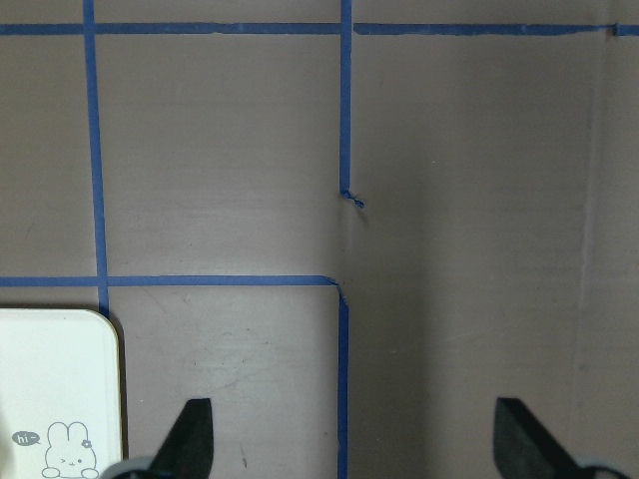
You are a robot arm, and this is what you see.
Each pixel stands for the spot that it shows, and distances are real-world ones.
Distance of point <489, 158> relative to point <273, 32>? Reply in plain English.
Answer: Around 23.9 centimeters, point to point.
If I'm looking through this camera, how far away is point <583, 114>? Reply in plain English.
Answer: Its depth is about 44.5 centimeters.
I'd like the distance from the camera to point <575, 376>. Reply in plain English.
Answer: Roughly 47.6 centimeters.
Along the viewing direction, how far away is point <273, 32>? Reply in plain English.
Answer: 43.5 centimeters, roughly.
Could you work out the distance between point <575, 376> and point <315, 197>? Reply in plain English.
Answer: Close to 32.5 centimeters.
distance from camera to point <68, 272>? Reply in plain English.
Answer: It's about 46.1 centimeters away.
